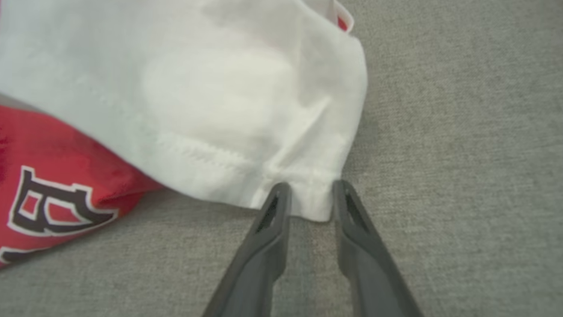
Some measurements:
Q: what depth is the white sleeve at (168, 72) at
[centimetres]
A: By my estimate, the white sleeve at (168, 72) is 10.4 cm from the camera.
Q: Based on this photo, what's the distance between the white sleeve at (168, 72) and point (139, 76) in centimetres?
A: The estimated distance from point (139, 76) to the white sleeve at (168, 72) is 0.9 cm.
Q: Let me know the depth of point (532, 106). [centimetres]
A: From the viewpoint of this photo, point (532, 106) is 10.6 cm away.
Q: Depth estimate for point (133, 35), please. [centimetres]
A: Point (133, 35) is at a depth of 10.5 cm.
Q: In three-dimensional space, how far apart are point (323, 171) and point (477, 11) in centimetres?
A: In the real scene, point (323, 171) and point (477, 11) are separated by 12.8 cm, point to point.
